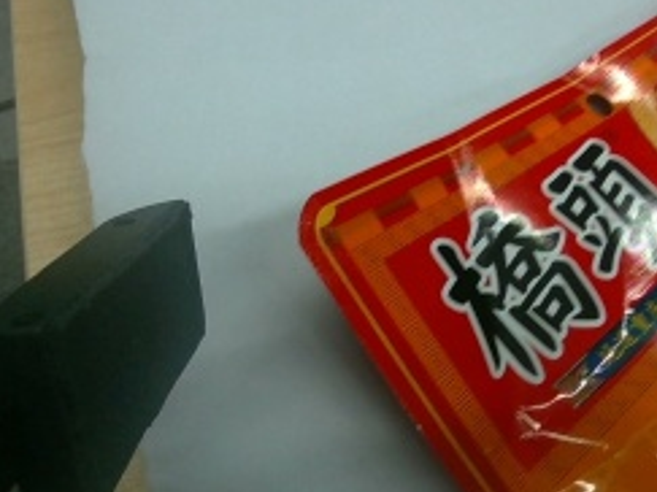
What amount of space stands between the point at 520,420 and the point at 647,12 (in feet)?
0.48

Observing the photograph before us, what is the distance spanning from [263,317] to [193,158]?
4.1cm

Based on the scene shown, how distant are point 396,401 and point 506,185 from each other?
0.05 metres

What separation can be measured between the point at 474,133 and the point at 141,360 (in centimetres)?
8.5

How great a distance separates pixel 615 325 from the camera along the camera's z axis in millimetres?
112

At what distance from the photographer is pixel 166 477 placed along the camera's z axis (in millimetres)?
104

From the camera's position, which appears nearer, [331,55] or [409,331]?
[409,331]

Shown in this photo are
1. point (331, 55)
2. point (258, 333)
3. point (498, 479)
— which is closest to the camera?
point (498, 479)

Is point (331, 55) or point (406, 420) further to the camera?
point (331, 55)

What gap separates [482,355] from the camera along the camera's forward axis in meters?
0.11

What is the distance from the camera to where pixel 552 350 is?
10.9 centimetres

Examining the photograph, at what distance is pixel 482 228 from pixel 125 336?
0.07 meters

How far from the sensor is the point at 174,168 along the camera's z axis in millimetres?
134

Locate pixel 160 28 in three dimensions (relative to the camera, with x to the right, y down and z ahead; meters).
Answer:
(-0.041, -0.054, 0.153)

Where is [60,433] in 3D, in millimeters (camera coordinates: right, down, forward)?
(-29, 21, 68)

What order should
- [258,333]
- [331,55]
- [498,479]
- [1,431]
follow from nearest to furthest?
[1,431], [498,479], [258,333], [331,55]

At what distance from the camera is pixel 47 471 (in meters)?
0.07

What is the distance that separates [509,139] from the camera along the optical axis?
0.433 feet

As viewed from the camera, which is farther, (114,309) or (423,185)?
(423,185)

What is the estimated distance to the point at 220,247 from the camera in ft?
0.41

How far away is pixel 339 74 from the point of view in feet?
0.49

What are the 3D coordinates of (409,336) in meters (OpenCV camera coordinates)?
(0.014, 0.016, 0.102)
